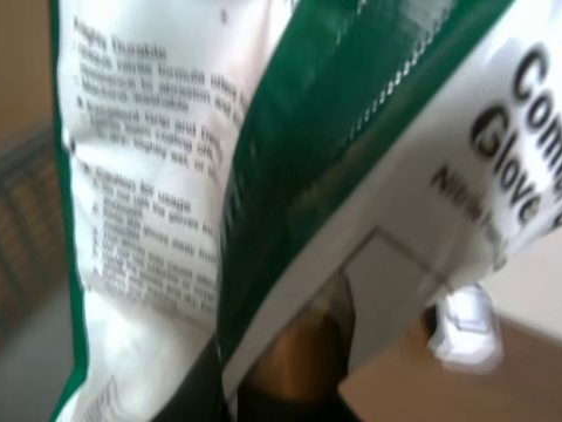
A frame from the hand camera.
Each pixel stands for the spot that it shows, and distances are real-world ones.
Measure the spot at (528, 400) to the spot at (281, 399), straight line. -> Around 0.754m.
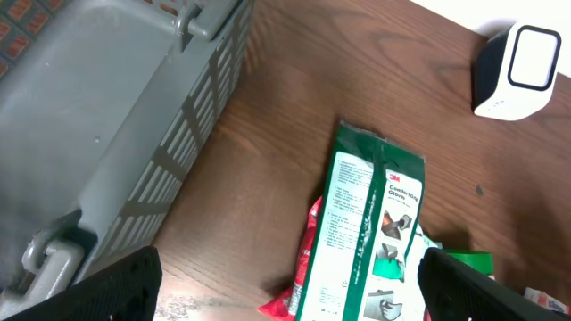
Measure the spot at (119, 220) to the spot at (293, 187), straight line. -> Around 0.244m.
